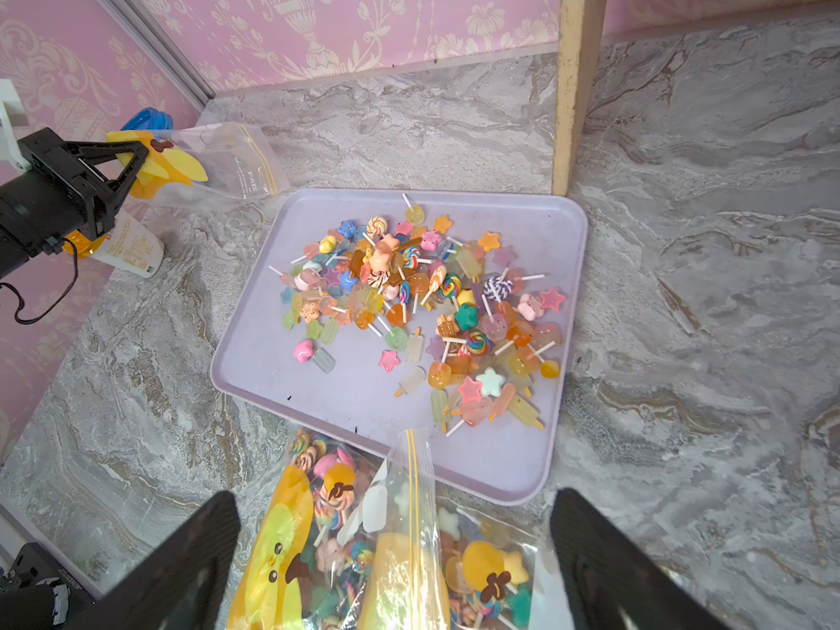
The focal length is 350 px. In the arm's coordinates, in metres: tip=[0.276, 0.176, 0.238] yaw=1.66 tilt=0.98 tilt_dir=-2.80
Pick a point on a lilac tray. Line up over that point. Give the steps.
Lilac tray: at (492, 460)
Going straight down, the gripper lands at: (488, 507)
Offset right in the image ≈ 0.008 m
Offset up in the image ≈ 0.032 m
Image right, in the arm's axes = (cos(yaw), sin(yaw)) = (cos(1.66), sin(1.66)) = (-0.089, 0.996)
Image up, in the arm's axes = (-sin(yaw), cos(yaw)) = (-0.996, -0.089)
Move = offset right · image right + offset up · image up = 0.008 · (-0.089, 0.996) + 0.032 · (-0.996, -0.089) = (-0.033, 0.005) m
Target = tip + move = (0.276, 0.176) + (-0.033, 0.005) = (0.243, 0.181) m
Distance to move = √((-0.033)² + 0.005²) = 0.033 m
Lined up already (within 0.02 m)? 0.033 ≥ 0.02, so no
